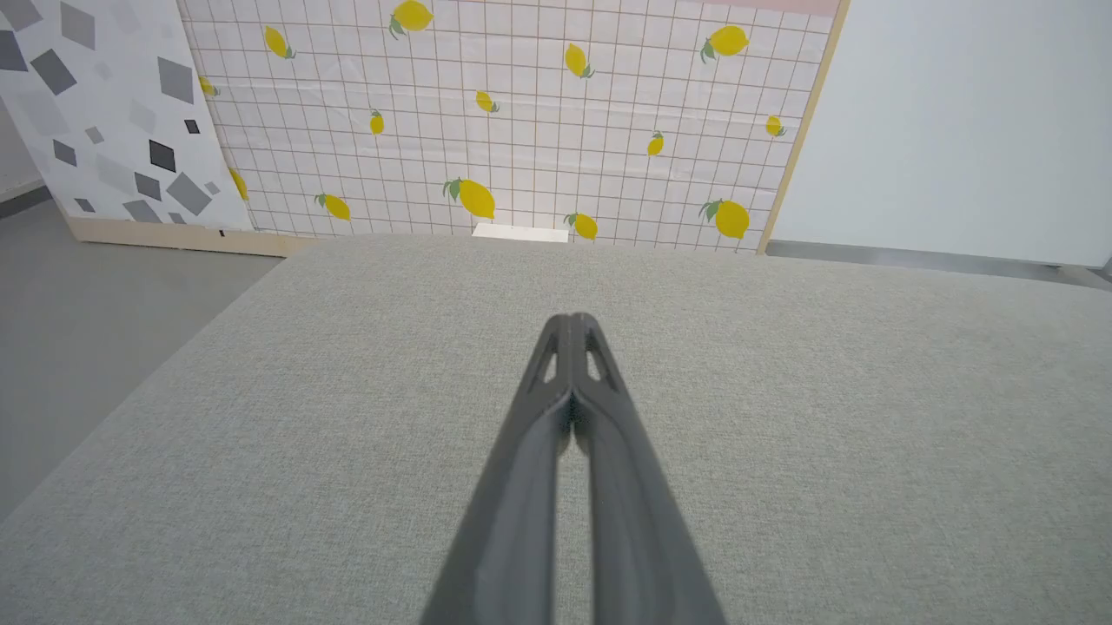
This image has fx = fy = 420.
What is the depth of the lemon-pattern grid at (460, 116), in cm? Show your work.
True span ≈ 126.5 cm
Edges: (210, 108), (798, 129)
Apparent span = √((798 − 210)² + (129 − 108)²) = 588 px
Depth = focal length × true span / apparent span = 420 × 126.5 / 588 = 90.4 cm
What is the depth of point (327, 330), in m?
0.342
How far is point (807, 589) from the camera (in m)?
0.198
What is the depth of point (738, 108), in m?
0.854
